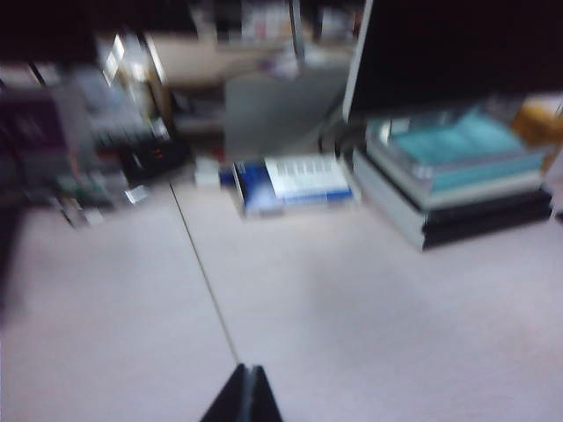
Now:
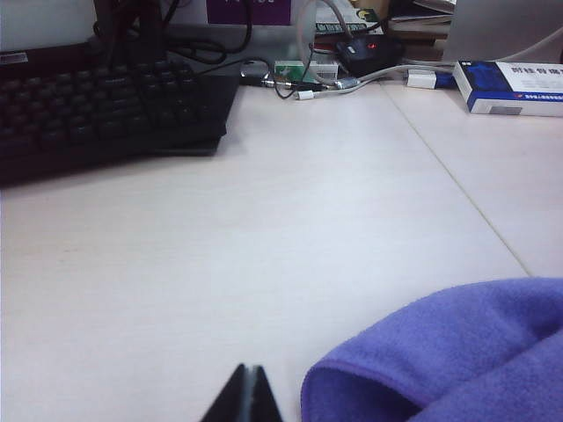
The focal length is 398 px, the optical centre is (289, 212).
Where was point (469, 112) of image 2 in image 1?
[244, 217]
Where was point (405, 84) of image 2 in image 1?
[194, 184]
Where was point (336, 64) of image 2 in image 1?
[124, 177]
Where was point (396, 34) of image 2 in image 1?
[181, 131]
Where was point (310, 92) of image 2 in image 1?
[99, 214]
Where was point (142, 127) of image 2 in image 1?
out of view
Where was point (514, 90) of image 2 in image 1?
[277, 196]
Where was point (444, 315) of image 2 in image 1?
out of view
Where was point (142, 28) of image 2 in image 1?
out of view
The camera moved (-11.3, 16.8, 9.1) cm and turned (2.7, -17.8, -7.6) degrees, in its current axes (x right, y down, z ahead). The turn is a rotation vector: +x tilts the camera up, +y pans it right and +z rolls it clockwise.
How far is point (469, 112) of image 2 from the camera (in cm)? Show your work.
Match in image 1: (244, 217)
Lens distortion: small
Corrected for the turn = (244, 217) rotated by (-2.7, 17.8, 7.6) degrees = (367, 238)
Shift in y = 238 - 112 = 126 px
Pixels from centre = 238 - 212 = 26 px
Depth = (focal length · move down - pixels from centre · move ahead) / shift = (398 · 16.8 - 26 · 9.1) / 126 = (6686.4 - 236.6) / 126 = 6449.8 / 126 = 51.2 cm
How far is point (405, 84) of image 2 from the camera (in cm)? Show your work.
Match in image 1: (194, 184)
Lens distortion: small
Corrected for the turn = (194, 184) rotated by (-2.7, 17.8, 7.6) degrees = (322, 199)
Shift in y = 199 - 84 = 115 px
Pixels from centre = 199 - 212 = -13 px
Depth = (focal length · move down - pixels from centre · move ahead) / shift = (398 · 16.8 - (-13) · 9.1) / 115 = (6686.4 - (-118.3)) / 115 = 6804.7 / 115 = 59.2 cm
